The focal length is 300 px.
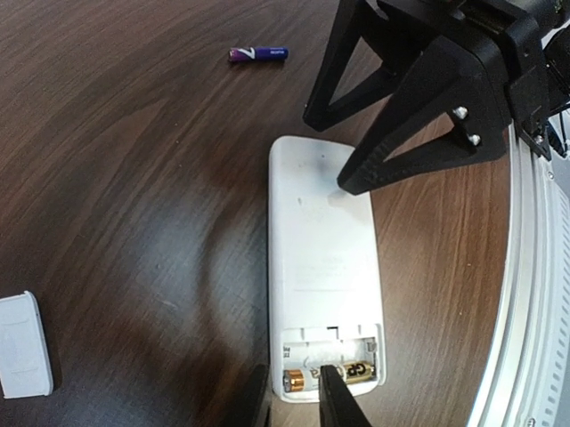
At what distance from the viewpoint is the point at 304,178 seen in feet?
0.485

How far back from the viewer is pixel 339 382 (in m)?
0.078

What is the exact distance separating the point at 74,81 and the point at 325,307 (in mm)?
210

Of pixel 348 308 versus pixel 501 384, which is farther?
pixel 501 384

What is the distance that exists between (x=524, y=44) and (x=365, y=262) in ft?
0.377

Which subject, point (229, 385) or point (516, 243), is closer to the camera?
point (229, 385)

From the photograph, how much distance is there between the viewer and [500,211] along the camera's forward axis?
0.216 m

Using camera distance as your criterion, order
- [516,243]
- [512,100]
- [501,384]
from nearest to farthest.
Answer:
[512,100], [501,384], [516,243]

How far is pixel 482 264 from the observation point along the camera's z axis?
7.41 inches

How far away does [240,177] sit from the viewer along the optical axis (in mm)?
158

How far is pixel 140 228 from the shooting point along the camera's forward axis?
13.4cm

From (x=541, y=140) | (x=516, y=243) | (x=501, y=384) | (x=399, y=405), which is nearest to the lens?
(x=399, y=405)

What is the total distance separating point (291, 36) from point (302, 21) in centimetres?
3.1

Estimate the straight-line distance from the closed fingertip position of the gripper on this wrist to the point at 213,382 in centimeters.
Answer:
4.9

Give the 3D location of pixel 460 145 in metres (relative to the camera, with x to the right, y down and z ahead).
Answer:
(0.076, -0.035, 0.118)

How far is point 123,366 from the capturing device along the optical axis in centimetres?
11.0

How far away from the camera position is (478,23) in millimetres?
77

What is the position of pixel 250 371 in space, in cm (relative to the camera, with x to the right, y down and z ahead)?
(-1.9, 6.9, 12.5)

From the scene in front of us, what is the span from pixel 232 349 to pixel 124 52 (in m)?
0.206

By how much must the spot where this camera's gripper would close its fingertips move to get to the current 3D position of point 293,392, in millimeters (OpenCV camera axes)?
(-1, 19, 20)

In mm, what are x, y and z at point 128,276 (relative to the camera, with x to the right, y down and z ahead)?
(-77, 25, 125)

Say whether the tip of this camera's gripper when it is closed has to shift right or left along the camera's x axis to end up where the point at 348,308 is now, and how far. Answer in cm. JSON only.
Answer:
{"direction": "right", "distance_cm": 2.4}

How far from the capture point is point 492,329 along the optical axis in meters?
0.171

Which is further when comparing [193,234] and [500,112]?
[193,234]

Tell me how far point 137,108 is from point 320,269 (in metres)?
0.141

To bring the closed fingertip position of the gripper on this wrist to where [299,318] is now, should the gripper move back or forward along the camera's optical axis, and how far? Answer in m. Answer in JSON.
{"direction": "forward", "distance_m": 0.030}

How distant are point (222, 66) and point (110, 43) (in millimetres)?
93
